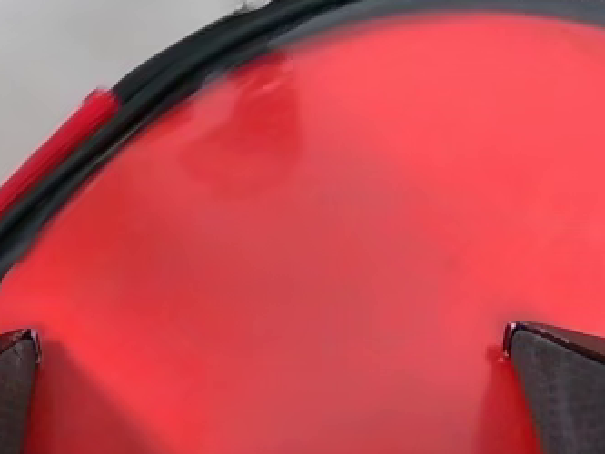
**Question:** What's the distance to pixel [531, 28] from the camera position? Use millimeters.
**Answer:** Depth: 138 millimeters.

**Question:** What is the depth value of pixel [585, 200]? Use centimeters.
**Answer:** 12.1 centimeters, roughly.

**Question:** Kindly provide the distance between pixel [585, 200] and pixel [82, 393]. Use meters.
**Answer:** It comes to 0.083 meters.

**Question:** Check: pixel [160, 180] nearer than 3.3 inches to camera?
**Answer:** no

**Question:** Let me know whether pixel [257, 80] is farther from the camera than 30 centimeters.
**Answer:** no

